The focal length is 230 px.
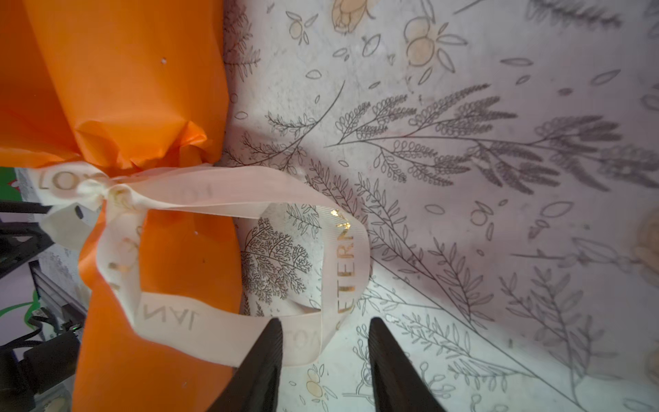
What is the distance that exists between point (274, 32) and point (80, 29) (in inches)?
3.14

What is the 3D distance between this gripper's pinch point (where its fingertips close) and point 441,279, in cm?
5.7

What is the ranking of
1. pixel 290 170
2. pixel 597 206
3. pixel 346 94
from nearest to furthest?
pixel 597 206, pixel 346 94, pixel 290 170

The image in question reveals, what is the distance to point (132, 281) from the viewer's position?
96 mm

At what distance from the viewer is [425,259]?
0.107 meters

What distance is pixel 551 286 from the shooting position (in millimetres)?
87

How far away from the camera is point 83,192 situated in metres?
0.103

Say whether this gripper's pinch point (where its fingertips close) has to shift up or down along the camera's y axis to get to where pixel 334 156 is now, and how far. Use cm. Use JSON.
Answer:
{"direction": "up", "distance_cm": 7.2}

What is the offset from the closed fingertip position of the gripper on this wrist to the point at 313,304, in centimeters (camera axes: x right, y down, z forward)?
(-0.7, 1.0, 5.1)

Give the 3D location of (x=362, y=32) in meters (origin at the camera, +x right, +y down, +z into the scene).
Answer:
(0.016, -0.070, 0.103)

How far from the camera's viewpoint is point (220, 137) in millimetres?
143

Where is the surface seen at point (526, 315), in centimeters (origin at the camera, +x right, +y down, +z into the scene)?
(8.0, 4.3, 9.2)

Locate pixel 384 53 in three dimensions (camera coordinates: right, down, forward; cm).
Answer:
(2.6, -6.0, 10.0)

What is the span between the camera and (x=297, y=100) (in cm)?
12.5

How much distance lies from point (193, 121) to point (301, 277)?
10.2 cm

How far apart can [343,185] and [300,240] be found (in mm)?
44

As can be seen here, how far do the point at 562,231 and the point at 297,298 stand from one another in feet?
0.435

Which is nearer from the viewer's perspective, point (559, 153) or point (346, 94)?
point (559, 153)

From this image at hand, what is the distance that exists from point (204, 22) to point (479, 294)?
17.6 centimetres

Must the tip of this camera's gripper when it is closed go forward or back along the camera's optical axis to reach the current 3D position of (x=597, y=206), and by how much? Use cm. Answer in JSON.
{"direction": "back", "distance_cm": 1.7}

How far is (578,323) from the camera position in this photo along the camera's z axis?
8.5cm

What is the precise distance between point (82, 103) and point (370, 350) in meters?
0.155

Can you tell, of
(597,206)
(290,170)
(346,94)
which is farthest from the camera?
(290,170)

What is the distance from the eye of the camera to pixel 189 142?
0.128 metres

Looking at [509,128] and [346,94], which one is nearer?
[509,128]

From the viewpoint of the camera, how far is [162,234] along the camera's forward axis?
0.369 feet

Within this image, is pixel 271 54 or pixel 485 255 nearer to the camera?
pixel 485 255
